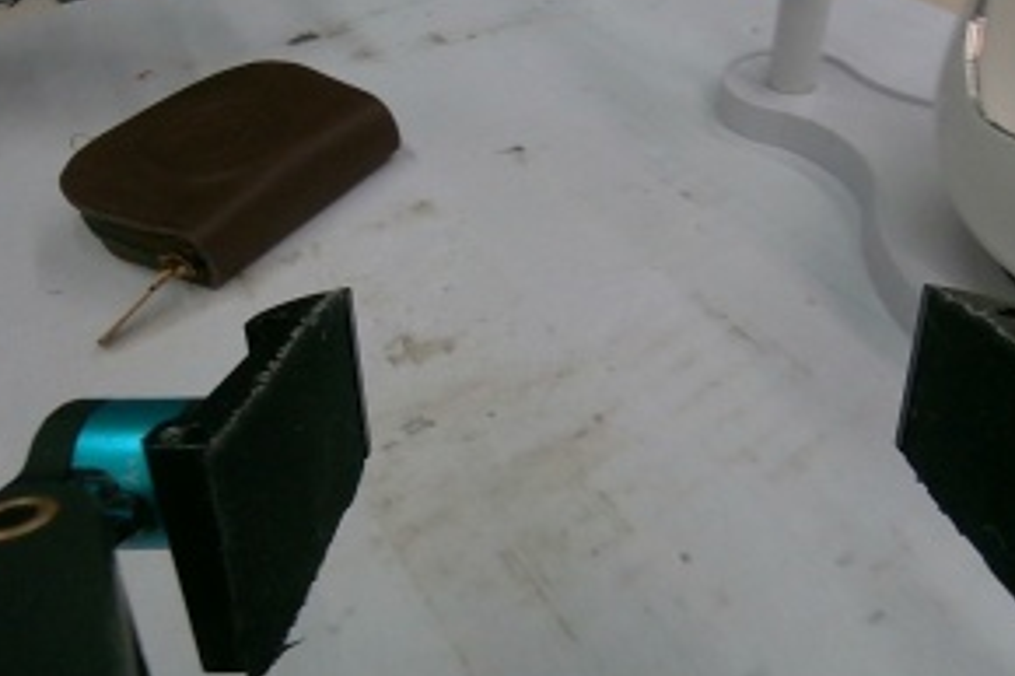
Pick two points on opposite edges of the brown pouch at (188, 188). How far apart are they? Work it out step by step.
Physical size ≈ 10.5 cm
Endpoints: (108, 248), (334, 82)
Size in the image = √((334 − 108)² + (248 − 82)²) = 280 px
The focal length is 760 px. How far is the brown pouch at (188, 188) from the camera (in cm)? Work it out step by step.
Distance from the camera = focal length × physical size ÷ size in the image = 760 × 10.5 ÷ 280 = 28.5 cm
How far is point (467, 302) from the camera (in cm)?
24.7
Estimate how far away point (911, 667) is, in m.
0.161
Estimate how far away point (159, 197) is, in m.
0.253
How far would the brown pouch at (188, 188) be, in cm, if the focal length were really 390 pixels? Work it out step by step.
Distance from the camera = focal length × physical size ÷ size in the image = 390 × 10.5 ÷ 280 = 14.6 cm
